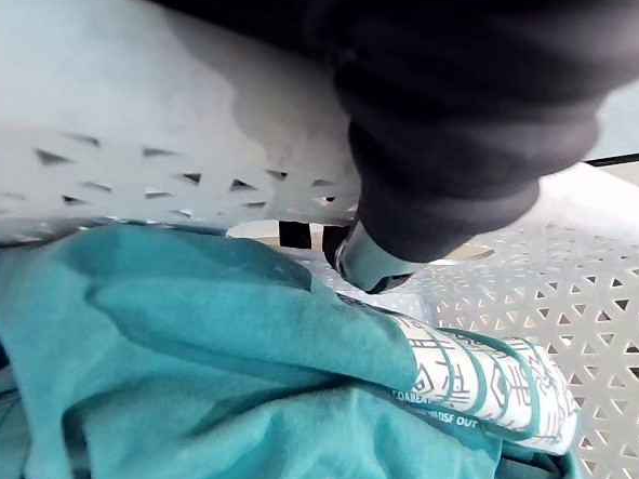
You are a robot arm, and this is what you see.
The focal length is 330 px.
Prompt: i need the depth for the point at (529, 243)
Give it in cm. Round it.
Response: 13 cm

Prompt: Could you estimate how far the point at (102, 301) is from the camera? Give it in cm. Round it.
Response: 10 cm

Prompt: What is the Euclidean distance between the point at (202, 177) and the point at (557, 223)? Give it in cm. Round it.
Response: 12 cm

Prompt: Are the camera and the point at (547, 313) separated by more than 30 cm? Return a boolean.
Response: false

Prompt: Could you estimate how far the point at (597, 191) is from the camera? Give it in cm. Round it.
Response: 11 cm

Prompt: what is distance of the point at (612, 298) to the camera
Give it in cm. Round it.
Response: 20 cm

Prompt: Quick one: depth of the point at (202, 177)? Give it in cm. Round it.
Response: 11 cm

